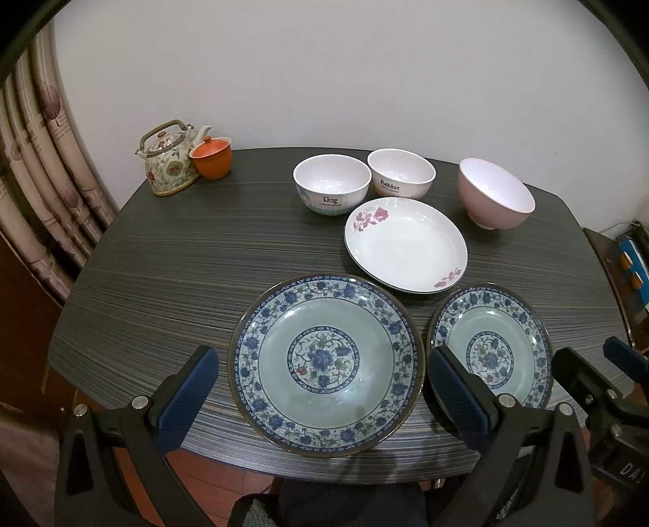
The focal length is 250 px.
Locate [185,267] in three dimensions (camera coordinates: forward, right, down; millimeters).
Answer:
(326, -197, -15)

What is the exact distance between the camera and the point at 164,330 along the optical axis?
0.269 meters

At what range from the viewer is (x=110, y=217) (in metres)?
0.677

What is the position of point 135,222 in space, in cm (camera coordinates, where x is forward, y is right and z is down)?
(39.6, -37.5, -11.0)

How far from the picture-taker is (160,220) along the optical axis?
39.2 cm

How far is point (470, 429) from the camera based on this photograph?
0.210ft

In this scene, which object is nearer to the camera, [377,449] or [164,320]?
[377,449]

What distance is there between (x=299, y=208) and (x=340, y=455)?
1.123ft

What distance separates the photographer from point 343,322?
0.270 m

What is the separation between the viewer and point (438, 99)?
0.384m

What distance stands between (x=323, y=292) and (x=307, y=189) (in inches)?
5.49

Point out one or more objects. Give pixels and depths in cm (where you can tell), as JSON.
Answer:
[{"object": "orange lidded cup", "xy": [211, 158], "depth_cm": 40.2}, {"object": "white plate", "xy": [406, 247], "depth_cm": 33.5}, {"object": "floral teapot", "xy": [168, 160], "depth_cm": 39.0}, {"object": "curtain", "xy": [45, 170]}]

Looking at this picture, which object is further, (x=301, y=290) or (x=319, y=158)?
(x=319, y=158)

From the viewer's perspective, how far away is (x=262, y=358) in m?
0.247

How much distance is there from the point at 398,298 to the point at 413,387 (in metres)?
0.113

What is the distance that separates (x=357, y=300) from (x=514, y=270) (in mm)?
273

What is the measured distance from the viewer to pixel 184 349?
256mm

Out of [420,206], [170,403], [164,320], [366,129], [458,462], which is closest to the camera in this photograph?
[170,403]
